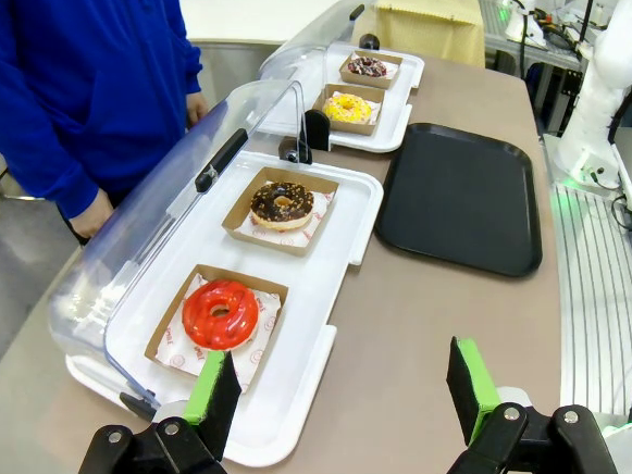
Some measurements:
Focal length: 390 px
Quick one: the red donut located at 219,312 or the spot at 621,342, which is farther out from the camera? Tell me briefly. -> The spot at 621,342.
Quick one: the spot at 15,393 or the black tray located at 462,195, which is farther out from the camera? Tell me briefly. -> The spot at 15,393.
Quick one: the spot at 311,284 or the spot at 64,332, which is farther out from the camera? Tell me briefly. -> The spot at 311,284.
